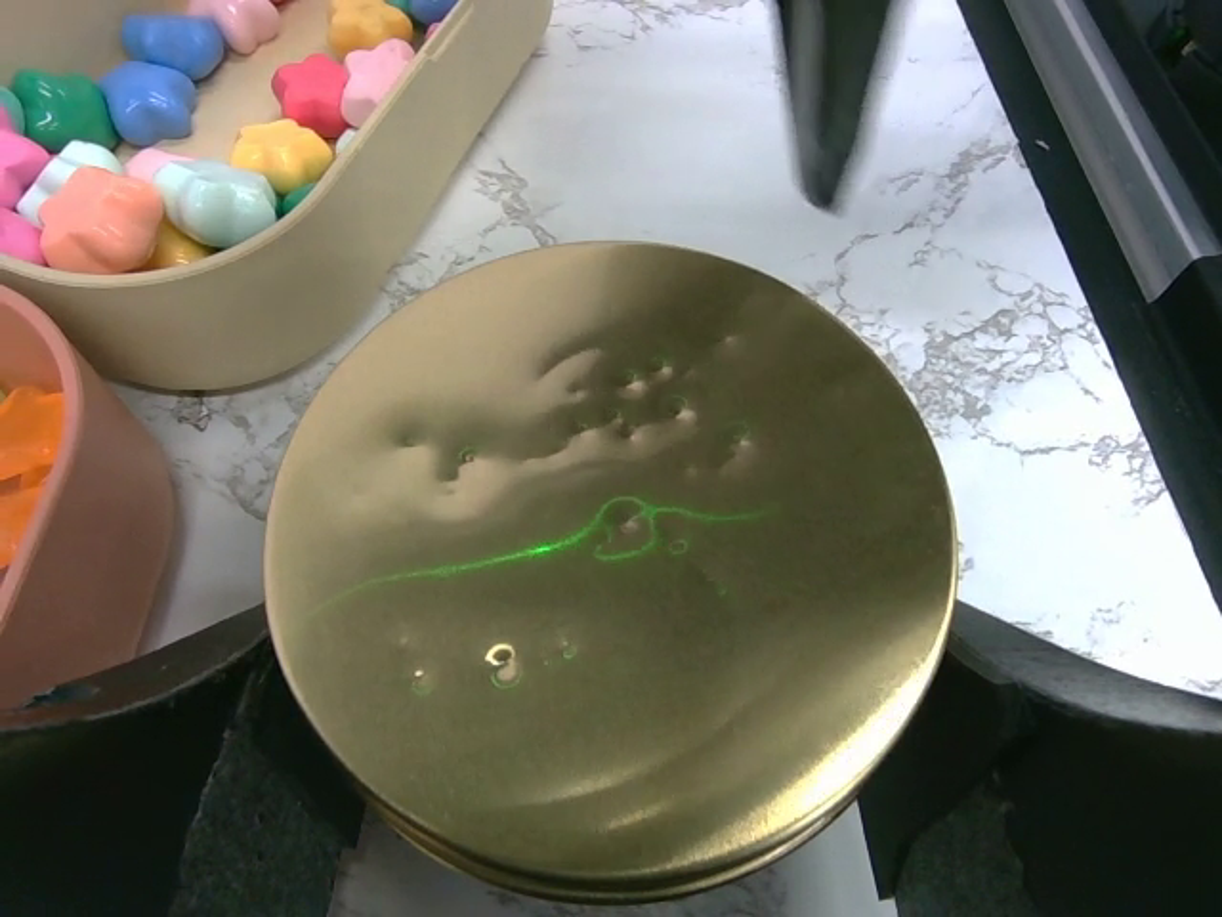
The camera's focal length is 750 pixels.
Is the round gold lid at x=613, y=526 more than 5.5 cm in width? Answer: Yes.
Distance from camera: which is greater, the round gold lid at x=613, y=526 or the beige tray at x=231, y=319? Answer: The beige tray.
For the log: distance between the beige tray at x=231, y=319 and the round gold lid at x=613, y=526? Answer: ~4.0 in.
